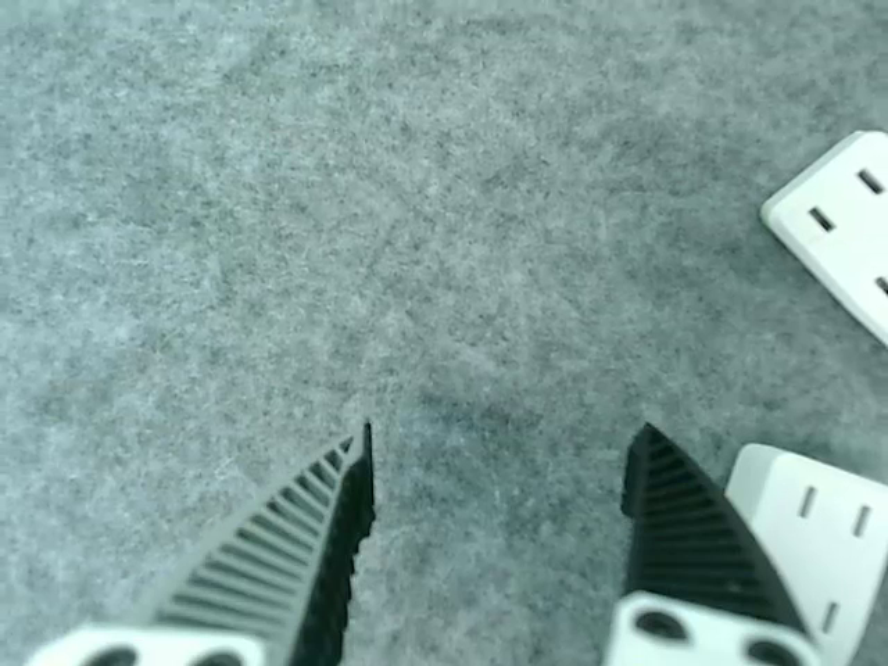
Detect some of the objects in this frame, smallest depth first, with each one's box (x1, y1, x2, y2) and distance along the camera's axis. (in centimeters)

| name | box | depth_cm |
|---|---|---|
| white power strip | [726, 444, 888, 666] | 13.6 |
| white power strip | [762, 132, 888, 345] | 14.4 |

